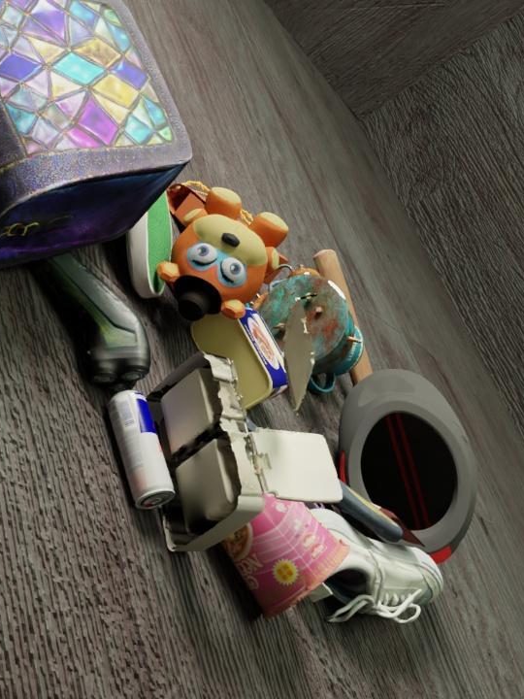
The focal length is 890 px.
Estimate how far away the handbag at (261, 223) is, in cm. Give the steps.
Opposite edges: (171, 185), (289, 266)
True size across the line of sight: about 18.9 cm
Size in pixels = sqrt((289 - 171)^2 + (266 - 185)^2) = 143 px
Depth = focal length * true size / size in pixels = 890 * 18.9 / 143 = 117.6 cm
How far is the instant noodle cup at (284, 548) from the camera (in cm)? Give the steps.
Opposite edges: (339, 539), (263, 617)
True size across the line of sight: about 9.4 cm
Size in pixels = sqrt((339 - 263)^2 + (617 - 539)^2) = 109 px
Depth = focal length * true size / size in pixels = 890 * 9.4 / 109 = 76.8 cm
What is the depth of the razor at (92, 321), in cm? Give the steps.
Opposite edges: (66, 252), (133, 386)
True size across the line of sight: about 12.6 cm
Size in pixels = sqrt((133 - 66)^2 + (386 - 252)^2) = 150 px
Depth = focal length * true size / size in pixels = 890 * 12.6 / 150 = 74.8 cm
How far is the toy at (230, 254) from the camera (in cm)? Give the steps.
Opposite edges: (272, 213), (182, 316)
True size across the line of sight: about 14.4 cm
Size in pixels = sqrt((272 - 182)^2 + (316 - 213)^2) = 137 px
Depth = focal length * true size / size in pixels = 890 * 14.4 / 137 = 93.5 cm
